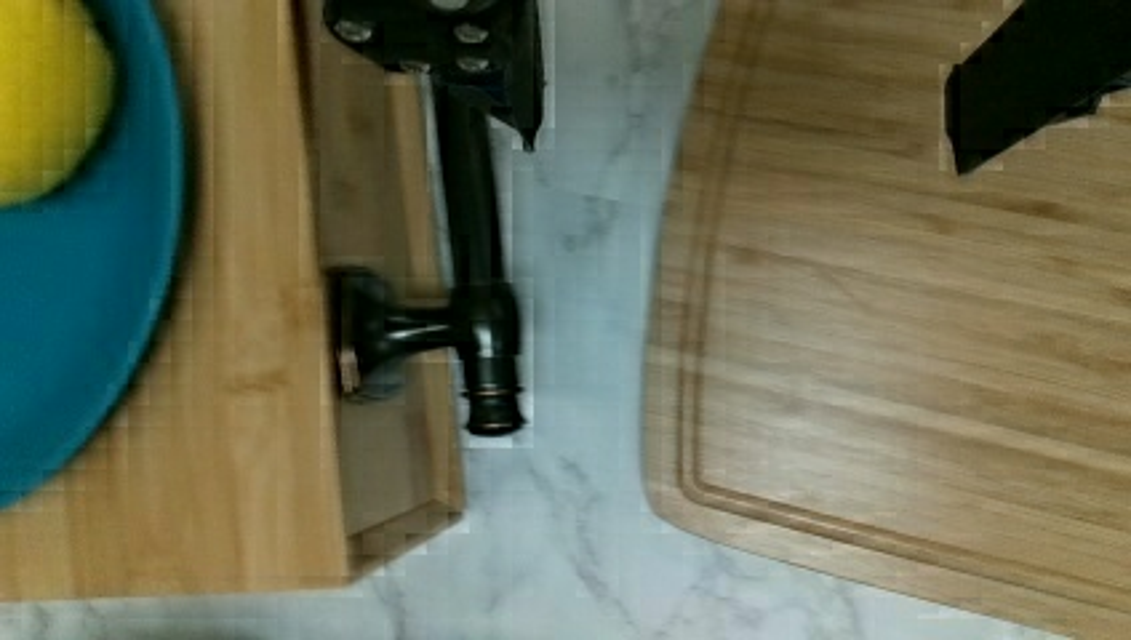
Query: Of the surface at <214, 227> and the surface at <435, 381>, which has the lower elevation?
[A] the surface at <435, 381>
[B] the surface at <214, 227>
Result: A
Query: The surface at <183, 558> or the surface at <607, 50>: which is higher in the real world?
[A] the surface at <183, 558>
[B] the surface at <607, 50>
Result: A
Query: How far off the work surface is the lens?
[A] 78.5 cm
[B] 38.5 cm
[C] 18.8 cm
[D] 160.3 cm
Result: B
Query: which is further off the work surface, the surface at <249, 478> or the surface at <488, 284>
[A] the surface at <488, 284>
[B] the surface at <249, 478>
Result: B
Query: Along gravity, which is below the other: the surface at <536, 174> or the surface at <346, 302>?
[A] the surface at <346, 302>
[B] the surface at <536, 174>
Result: B
